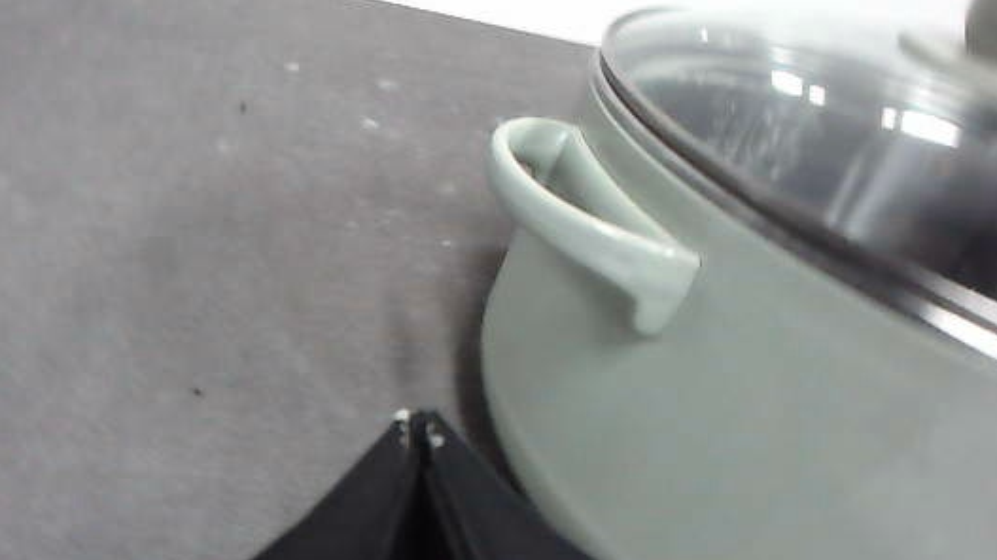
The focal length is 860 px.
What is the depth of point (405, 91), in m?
0.582
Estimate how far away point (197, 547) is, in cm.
25.0
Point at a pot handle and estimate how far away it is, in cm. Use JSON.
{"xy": [608, 237], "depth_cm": 20.4}
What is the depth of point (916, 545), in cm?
19.3
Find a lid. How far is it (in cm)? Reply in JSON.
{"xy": [789, 120], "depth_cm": 35.2}
